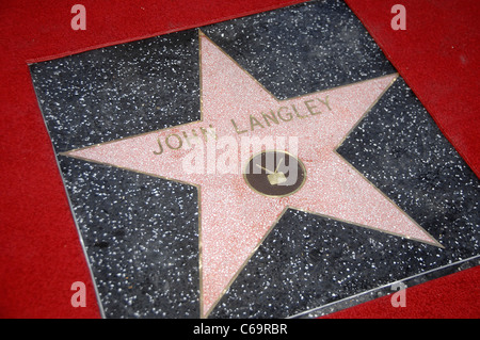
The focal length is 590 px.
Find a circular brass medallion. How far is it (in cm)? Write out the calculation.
Pixel: (274, 174)
Edge pixels: (244, 172), (305, 176)
Span in the image = sqrt((305 - 244)^2 + (176 - 172)^2) = 61 px
Actual span ≈ 12.7 cm
Distance from the camera = focal length * actual span / span in the image = 590 * 12.7 / 61 = 122.8 cm
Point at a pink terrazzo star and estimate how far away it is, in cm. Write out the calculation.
Pixel: (226, 164)
Edge pixels: (66, 155), (437, 244)
Span in the image = sqrt((437 - 66)^2 + (244 - 155)^2) = 382 px
Actual span ≈ 79.9 cm
Distance from the camera = focal length * actual span / span in the image = 590 * 79.9 / 382 = 123.4 cm
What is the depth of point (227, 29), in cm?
144.4
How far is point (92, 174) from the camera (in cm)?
121.1
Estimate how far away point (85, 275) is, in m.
1.114
